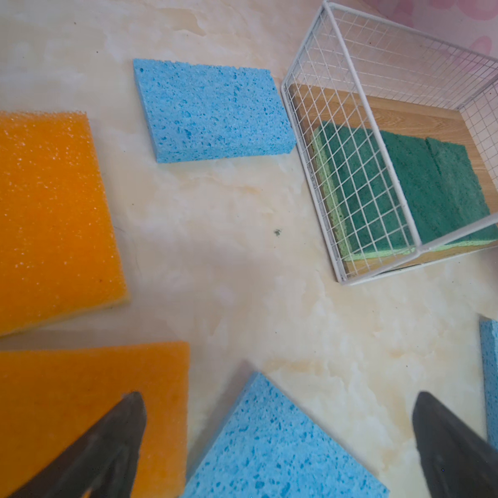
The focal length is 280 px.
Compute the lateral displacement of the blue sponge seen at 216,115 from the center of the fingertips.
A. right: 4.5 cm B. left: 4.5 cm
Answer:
B. left: 4.5 cm
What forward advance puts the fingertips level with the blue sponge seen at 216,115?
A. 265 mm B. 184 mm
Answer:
B. 184 mm
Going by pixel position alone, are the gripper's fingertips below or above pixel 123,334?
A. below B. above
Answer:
A. below
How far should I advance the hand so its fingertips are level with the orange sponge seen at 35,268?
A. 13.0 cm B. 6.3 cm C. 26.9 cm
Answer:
B. 6.3 cm
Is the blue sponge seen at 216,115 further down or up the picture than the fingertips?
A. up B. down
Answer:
A. up
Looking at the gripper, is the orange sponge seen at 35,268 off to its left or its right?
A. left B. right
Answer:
A. left
